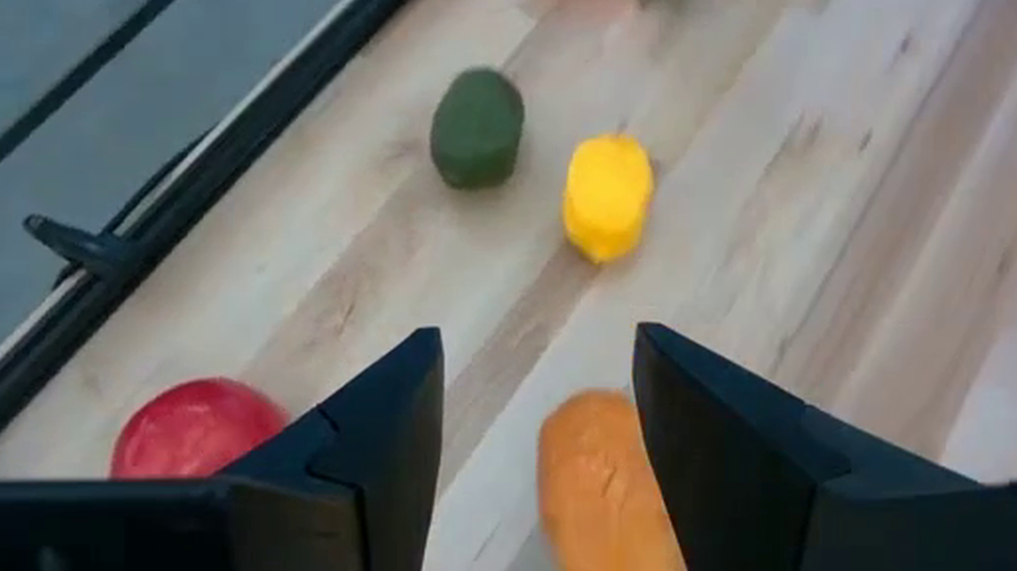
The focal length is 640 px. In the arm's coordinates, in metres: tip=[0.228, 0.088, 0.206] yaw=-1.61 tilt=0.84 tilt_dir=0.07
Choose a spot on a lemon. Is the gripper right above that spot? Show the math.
Lemon: pixel (609, 194)
Spot straight below the gripper: (555, 488)
Error right in the picture ≈ 0.035 m
Error up in the picture ≈ 0.139 m
Picture right, in the arm's axes = (cos(yaw), sin(yaw)) = (cos(-1.61), sin(-1.61)) = (-0.039, -0.999)
Picture up, in the arm's axes = (-sin(yaw), cos(yaw)) = (0.999, -0.039)
Move = error right × picture right + error up × picture up = 0.035 × (-0.039, -0.999) + 0.139 × (0.999, -0.039) = (0.137, -0.040) m
Goal = tip + move = (0.228, 0.088) + (0.137, -0.040) = (0.365, 0.048) m
Length of the move = √(0.137² + (-0.040)²) = 0.143 m
Lined up (within 0.02 m)? 0.143 ≥ 0.02, so no
